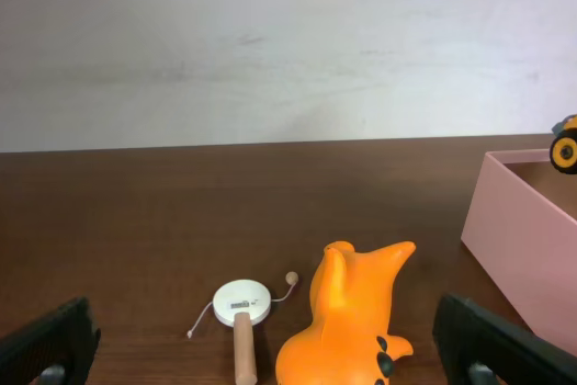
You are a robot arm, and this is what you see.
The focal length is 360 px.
**Question:** To crop this photo so the orange toy seen at 344,351 is cut out but the wooden handle seen at 244,351 stays in, which side should be trimmed: right or left?
**Answer:** Right.

**Question:** If this photo were turned upside down, would the wooden handle seen at 244,351 show up to the right or left of the orange toy seen at 344,351?
**Answer:** Right.

